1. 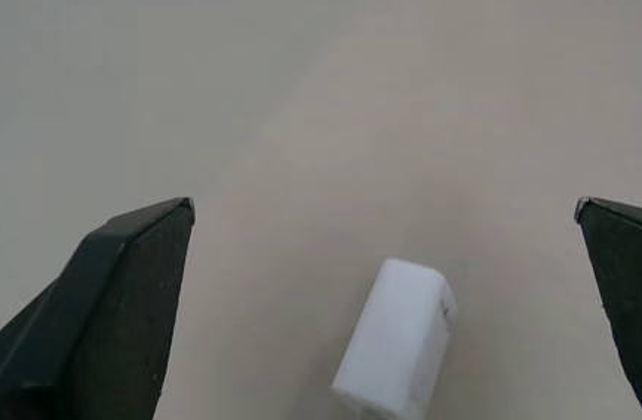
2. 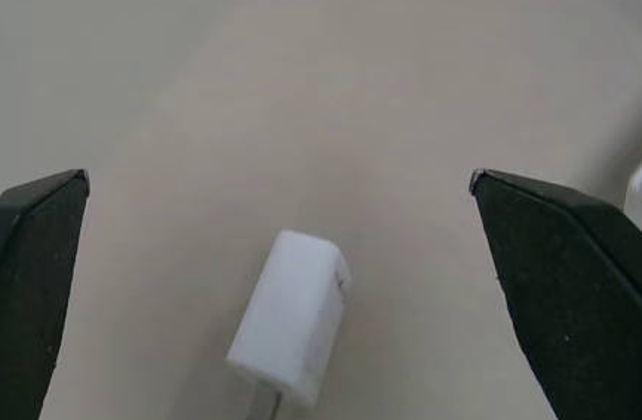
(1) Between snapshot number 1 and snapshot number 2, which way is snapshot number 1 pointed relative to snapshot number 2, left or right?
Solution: left
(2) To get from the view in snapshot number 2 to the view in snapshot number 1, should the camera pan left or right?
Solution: left
